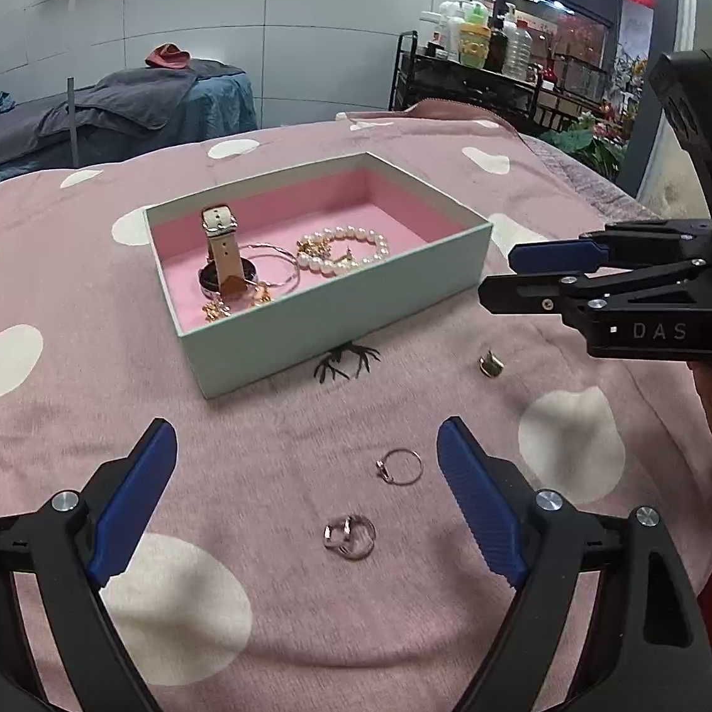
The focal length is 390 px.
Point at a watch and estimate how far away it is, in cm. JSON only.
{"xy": [219, 226], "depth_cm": 22.3}
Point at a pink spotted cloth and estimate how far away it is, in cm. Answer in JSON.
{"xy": [384, 638], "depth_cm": 9.5}
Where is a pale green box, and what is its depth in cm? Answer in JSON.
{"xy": [234, 351], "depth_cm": 18.2}
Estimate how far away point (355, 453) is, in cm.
16.7
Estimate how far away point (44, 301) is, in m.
0.24
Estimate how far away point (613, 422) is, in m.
0.15
